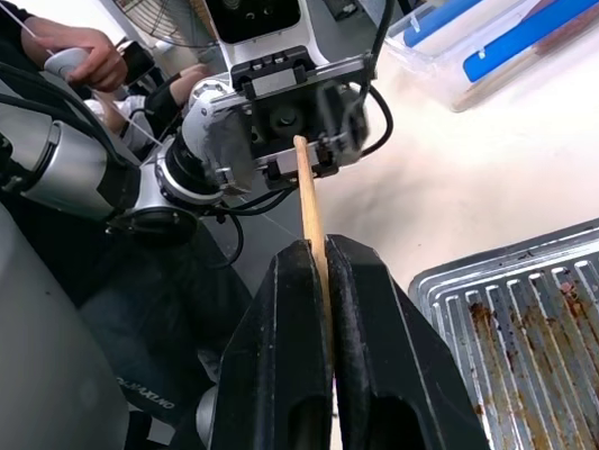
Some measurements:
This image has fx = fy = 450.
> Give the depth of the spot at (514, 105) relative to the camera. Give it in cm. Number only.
40.8
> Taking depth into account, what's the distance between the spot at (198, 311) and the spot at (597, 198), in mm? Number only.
719
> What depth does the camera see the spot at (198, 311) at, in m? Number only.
0.860
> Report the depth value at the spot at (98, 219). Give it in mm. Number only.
366
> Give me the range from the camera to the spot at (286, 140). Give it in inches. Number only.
8.5
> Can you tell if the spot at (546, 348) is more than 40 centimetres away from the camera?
no
